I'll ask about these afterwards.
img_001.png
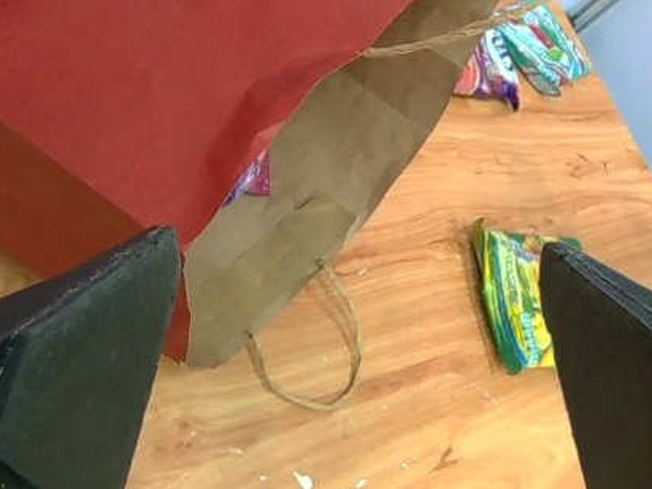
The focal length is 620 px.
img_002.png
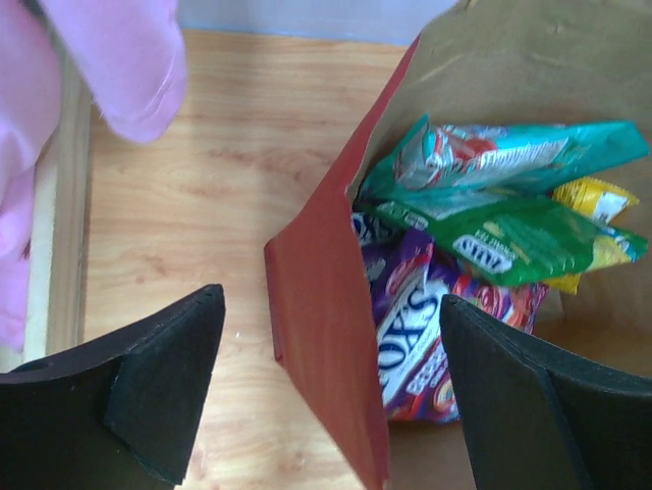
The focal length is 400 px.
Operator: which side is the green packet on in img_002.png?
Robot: right
